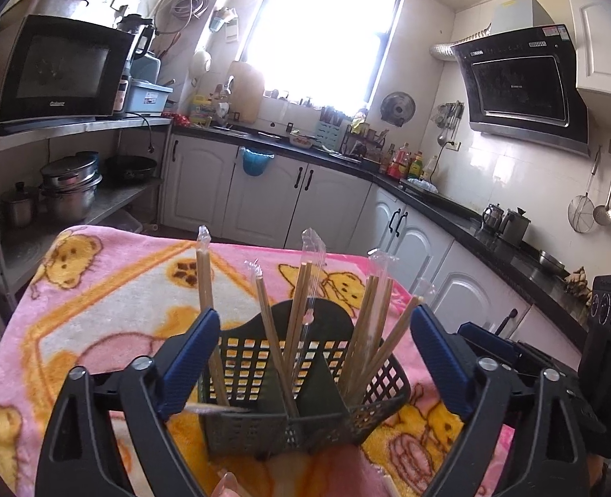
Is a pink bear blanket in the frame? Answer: Yes
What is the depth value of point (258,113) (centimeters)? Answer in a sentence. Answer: Along the camera's viewing axis, point (258,113) is 177.4 cm out.
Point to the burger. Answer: No burger in view, so I can't say.
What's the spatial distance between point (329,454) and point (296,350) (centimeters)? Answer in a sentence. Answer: The vector from point (329,454) to point (296,350) has a length of 14.3 cm.
